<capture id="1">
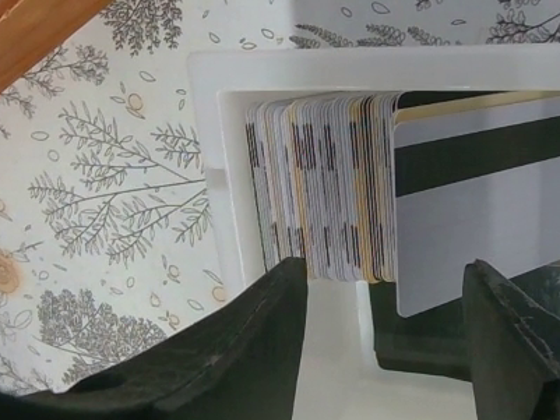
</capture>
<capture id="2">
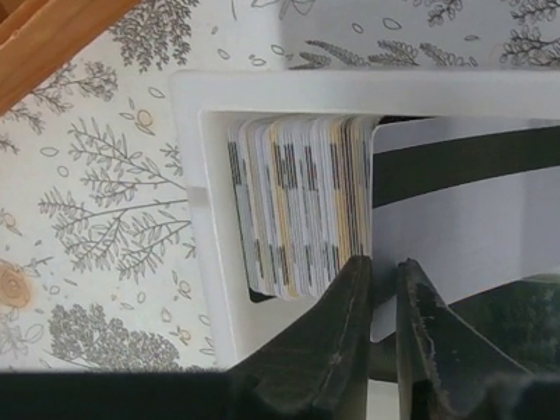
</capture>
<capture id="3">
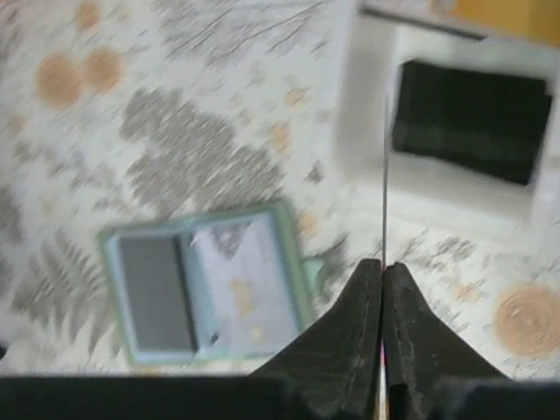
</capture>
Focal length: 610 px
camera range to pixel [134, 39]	43cm
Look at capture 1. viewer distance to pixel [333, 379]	26cm
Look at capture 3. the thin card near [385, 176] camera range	36cm
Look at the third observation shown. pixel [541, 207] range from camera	32cm
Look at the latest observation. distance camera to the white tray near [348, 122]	36cm
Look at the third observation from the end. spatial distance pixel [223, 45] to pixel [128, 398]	20cm
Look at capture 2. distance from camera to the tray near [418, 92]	14cm
